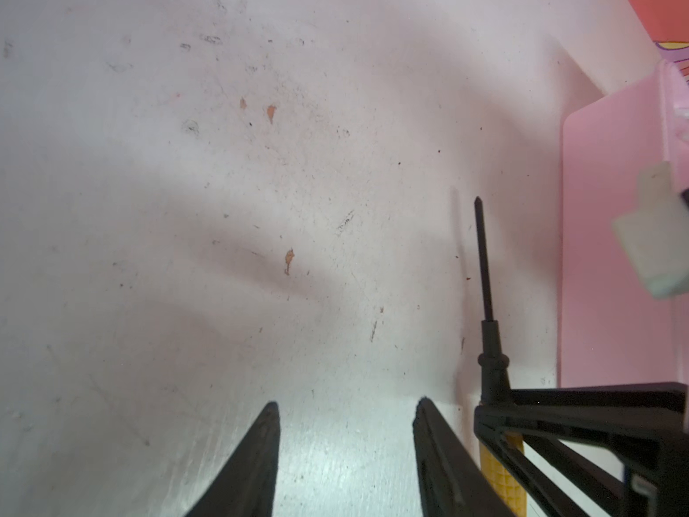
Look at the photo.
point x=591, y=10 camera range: 34.0 centimeters.
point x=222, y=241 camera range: 12.1 centimeters.
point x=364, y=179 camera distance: 15.8 centimeters.
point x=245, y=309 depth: 12.3 centimeters.
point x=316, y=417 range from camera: 13.5 centimeters.
